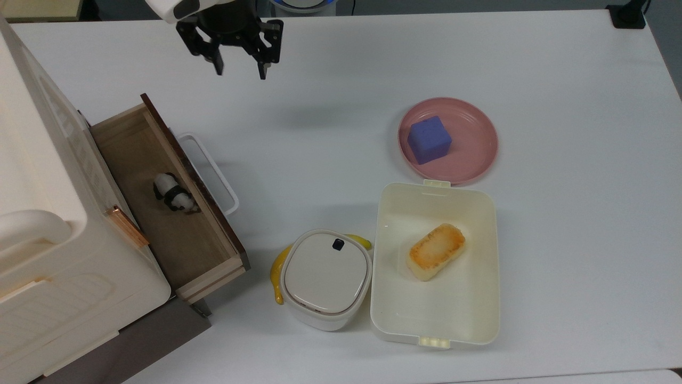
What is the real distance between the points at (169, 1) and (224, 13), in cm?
7.3
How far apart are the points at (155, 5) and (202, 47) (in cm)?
16.3
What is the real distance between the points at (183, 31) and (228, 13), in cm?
10.3
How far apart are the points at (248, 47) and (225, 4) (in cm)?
9.0
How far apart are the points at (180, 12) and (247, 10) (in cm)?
9.1
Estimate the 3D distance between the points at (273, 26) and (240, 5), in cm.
7.0
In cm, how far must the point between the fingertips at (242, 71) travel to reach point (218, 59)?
3.9
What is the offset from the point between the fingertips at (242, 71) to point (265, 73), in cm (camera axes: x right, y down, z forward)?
3.7, 0.6, -1.4
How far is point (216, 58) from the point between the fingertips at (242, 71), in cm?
4.8
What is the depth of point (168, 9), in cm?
51.0
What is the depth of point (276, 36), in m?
0.624
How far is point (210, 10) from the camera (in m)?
0.559
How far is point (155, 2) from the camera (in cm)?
50.9
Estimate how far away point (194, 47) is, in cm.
66.2
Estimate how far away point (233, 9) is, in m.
0.562
